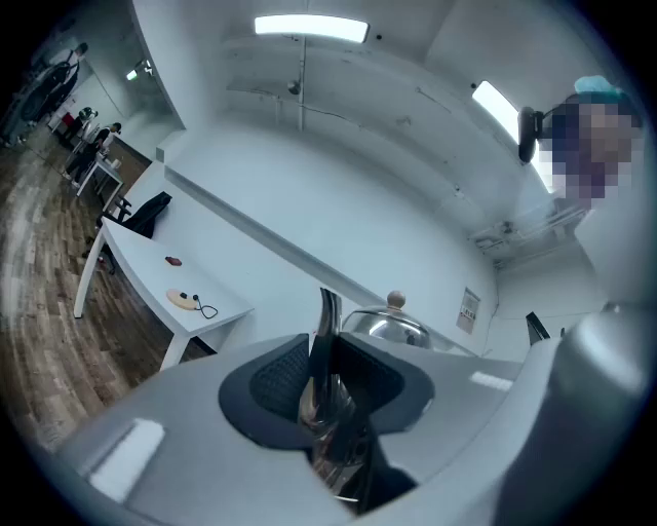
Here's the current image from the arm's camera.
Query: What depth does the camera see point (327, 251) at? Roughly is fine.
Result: 159 centimeters.
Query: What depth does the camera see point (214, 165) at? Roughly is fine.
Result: 169 centimeters.
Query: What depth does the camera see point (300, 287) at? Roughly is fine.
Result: 161 centimeters.
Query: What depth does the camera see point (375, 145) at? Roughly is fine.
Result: 179 centimeters.
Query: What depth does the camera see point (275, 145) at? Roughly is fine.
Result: 189 centimeters.
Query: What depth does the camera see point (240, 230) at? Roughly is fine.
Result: 169 centimeters.
